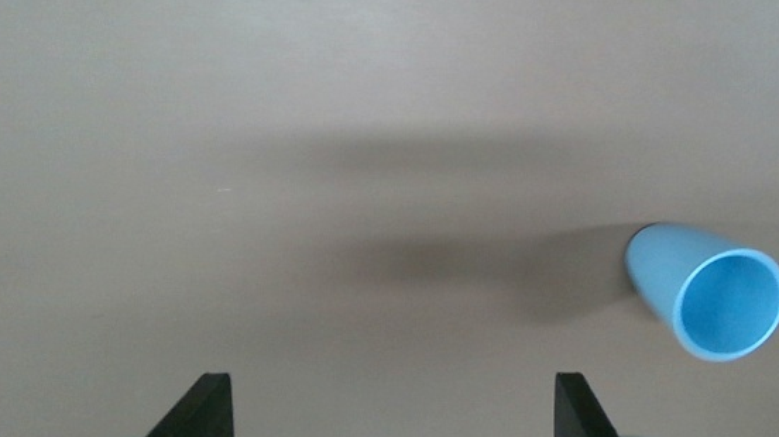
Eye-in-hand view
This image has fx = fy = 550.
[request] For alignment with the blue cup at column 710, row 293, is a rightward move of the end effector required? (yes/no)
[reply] yes
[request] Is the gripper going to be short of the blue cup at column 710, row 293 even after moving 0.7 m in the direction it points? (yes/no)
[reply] no
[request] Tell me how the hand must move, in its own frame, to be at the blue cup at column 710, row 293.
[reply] right: 0.235 m, down: 0.054 m and forward: 0.267 m
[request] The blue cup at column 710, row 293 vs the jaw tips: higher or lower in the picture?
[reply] higher
